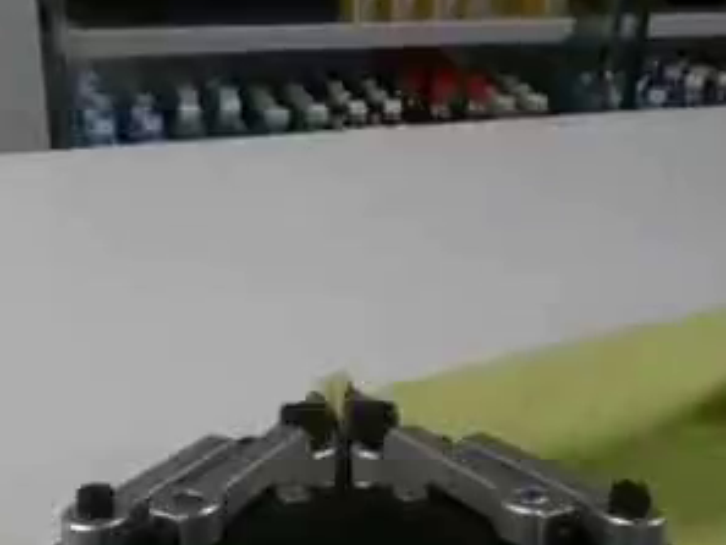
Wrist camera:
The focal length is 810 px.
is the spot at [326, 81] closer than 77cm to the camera No.
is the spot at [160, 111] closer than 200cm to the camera Yes.
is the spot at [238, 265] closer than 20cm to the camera No.
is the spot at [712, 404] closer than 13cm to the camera No.
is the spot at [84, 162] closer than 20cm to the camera No.
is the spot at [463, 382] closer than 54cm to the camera Yes.
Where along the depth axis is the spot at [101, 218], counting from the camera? Approximately 45.5cm.
